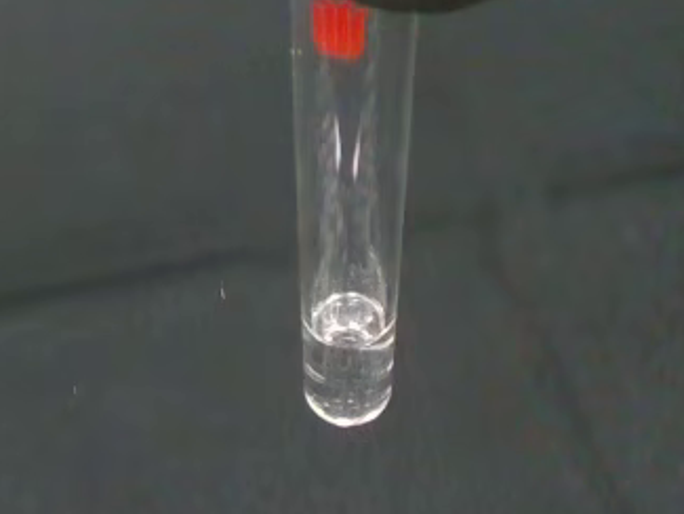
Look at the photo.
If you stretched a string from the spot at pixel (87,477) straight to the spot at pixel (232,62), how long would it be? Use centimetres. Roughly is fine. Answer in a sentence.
As the crow flies, the spot at pixel (87,477) to the spot at pixel (232,62) is 23 centimetres.
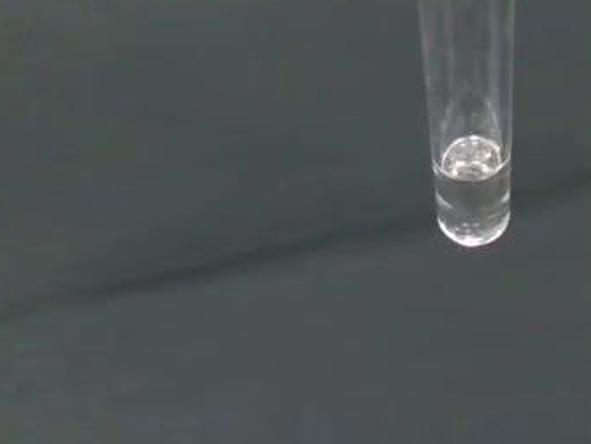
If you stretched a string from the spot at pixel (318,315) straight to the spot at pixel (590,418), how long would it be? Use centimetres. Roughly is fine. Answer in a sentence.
As the crow flies, the spot at pixel (318,315) to the spot at pixel (590,418) is 13 centimetres.
